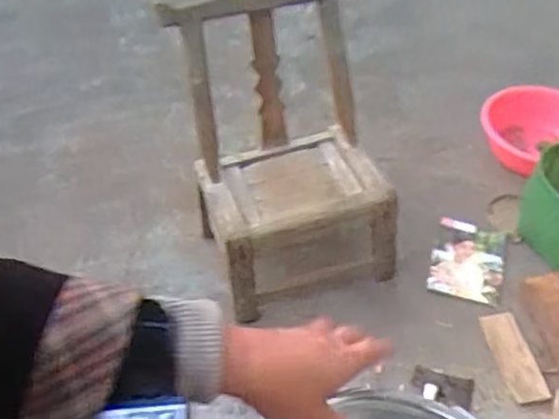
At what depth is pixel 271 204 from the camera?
1605mm

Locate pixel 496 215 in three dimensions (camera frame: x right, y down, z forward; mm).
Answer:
(684, 18, 2027)

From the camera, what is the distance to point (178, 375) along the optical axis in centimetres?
41.1

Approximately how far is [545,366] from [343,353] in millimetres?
1349

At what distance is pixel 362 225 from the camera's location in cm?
164.7

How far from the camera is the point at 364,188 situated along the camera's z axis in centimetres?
168.7

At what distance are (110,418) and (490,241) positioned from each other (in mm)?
1668

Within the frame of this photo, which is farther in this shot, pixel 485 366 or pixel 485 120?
pixel 485 120

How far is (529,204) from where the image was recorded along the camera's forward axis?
5.912ft

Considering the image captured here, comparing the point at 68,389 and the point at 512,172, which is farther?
the point at 512,172

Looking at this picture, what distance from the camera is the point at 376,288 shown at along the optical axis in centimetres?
184.4

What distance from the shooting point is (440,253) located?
1.902 metres

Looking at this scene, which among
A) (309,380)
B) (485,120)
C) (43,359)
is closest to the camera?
(43,359)

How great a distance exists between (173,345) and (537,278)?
5.170 ft

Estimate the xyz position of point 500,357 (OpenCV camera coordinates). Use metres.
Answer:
(0.560, 0.375, 1.627)

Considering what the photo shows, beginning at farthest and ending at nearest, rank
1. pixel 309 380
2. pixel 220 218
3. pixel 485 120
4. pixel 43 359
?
pixel 485 120 → pixel 220 218 → pixel 309 380 → pixel 43 359

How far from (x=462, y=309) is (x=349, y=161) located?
0.523 metres

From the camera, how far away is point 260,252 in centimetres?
160.1

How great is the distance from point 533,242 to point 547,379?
15.72 inches

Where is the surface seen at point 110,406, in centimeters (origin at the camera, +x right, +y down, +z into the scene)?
(-10.2, 11.9, 39.1)

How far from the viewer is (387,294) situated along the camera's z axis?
1849 millimetres

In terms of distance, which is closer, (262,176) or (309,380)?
(309,380)

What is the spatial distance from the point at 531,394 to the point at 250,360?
1330 millimetres
